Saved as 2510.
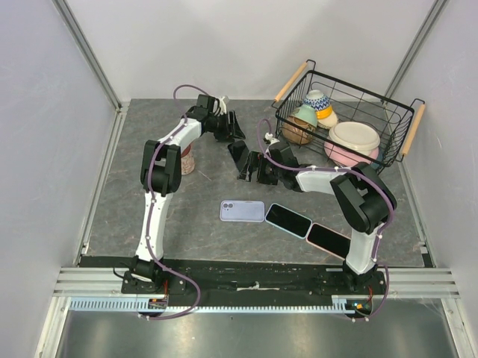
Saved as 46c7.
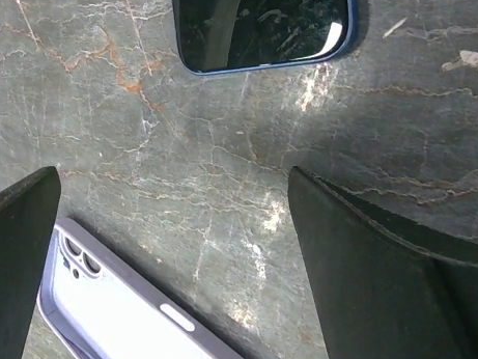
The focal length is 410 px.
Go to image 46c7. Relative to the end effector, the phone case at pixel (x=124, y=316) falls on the left.
